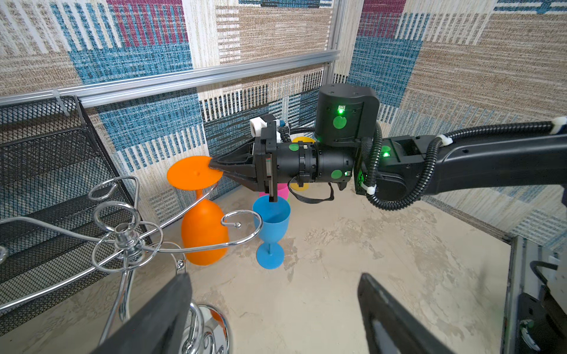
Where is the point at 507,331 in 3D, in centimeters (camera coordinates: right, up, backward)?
(49.4, -31.4, -41.8)

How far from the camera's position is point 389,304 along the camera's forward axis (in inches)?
2.94

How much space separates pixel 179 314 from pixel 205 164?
237mm

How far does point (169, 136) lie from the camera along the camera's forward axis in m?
0.523

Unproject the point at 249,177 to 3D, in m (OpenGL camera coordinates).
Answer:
(-0.033, -0.008, -0.284)

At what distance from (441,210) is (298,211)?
1.669 ft

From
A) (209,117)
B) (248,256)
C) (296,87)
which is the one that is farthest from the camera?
(296,87)

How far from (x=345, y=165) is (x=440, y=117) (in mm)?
582

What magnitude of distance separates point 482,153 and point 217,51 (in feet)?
1.766

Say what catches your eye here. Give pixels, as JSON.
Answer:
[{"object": "orange wine glass", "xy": [204, 236]}, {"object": "wine glass rack", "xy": [125, 237]}]

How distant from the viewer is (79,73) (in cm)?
35.8

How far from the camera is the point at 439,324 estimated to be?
420 mm

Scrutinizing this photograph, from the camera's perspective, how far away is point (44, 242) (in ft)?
1.363

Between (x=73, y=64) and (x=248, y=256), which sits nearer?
(x=73, y=64)

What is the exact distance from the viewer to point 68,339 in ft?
1.284

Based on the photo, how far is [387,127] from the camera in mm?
752

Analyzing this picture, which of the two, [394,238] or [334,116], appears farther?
[394,238]

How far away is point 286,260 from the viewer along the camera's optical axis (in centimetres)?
52.2
